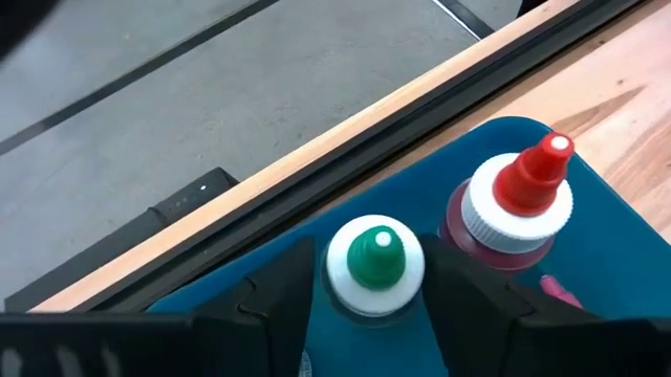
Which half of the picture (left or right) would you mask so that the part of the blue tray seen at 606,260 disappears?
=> Right
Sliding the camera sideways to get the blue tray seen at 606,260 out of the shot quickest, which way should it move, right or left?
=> Left
